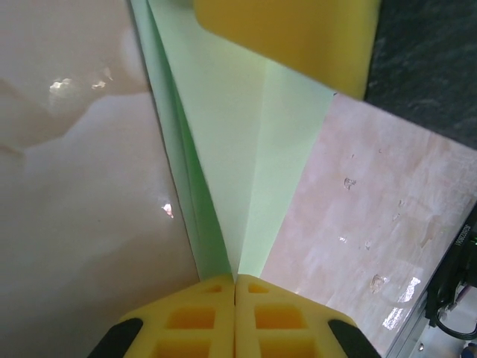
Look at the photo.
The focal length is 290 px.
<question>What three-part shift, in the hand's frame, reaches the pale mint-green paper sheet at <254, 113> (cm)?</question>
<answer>Approximately 0.6 cm to the right, 5.1 cm up and 2.3 cm forward.</answer>
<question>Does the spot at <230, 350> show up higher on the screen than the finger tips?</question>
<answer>No.</answer>
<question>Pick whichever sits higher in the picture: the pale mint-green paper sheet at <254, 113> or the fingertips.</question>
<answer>In the picture, the pale mint-green paper sheet at <254, 113> appears higher than the fingertips.</answer>
